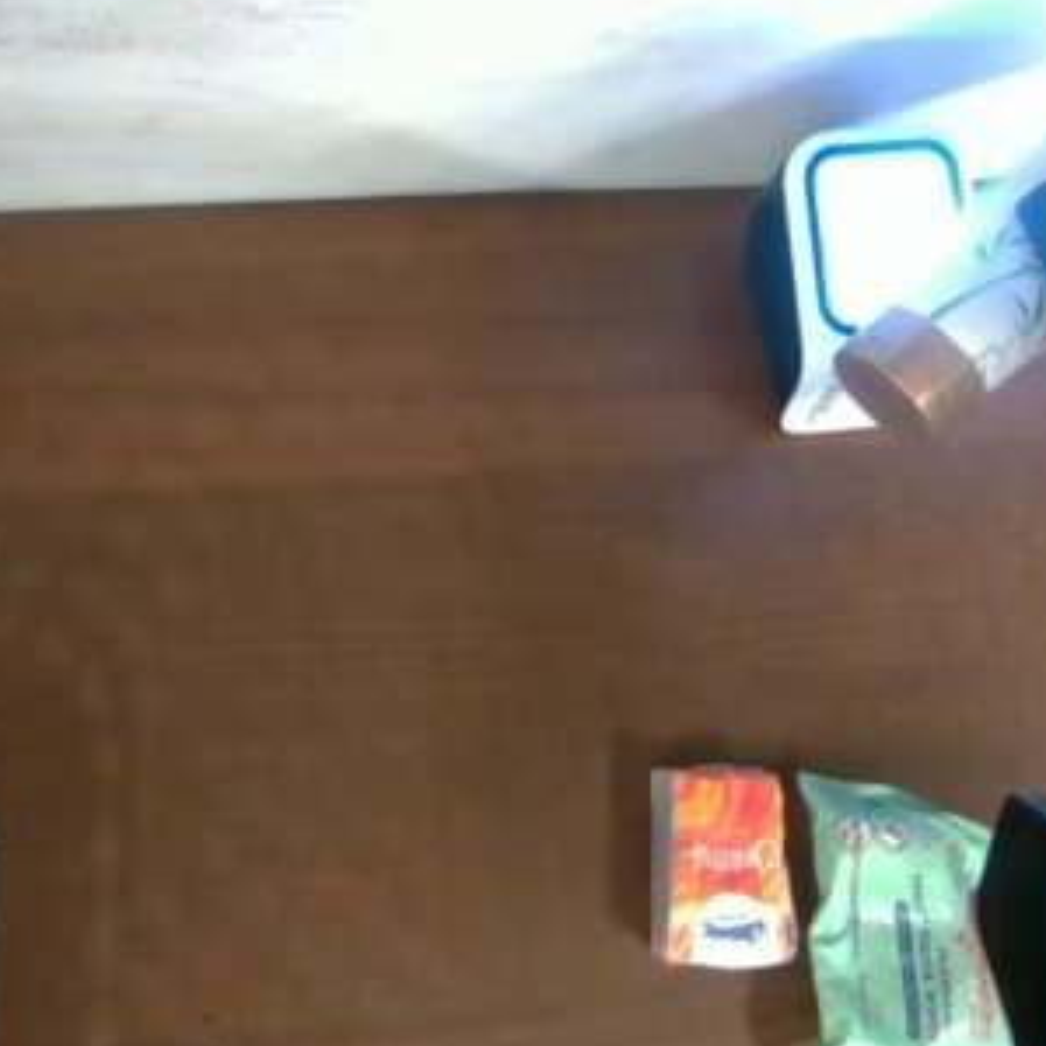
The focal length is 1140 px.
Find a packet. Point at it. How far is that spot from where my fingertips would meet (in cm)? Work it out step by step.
Where the fingertips would meet: pixel (419, 866), depth: about 9.5 cm
Packet: pixel (725, 928), depth: about 45.6 cm
Forward = object depth - fingertip depth = 45.6 - 9.5 = 36.1 cm
Right of the fingertips: about 12.0 cm
Down from the fingertips: about 15.3 cm
Total distance = sqrt(forward^2 + right^2 + down^2) = sqrt(36.1^2 + 12.0^2 + 15.3^2) = 41.0 cm
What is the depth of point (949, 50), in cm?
52.0
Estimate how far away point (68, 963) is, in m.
0.461
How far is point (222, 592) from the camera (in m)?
0.519
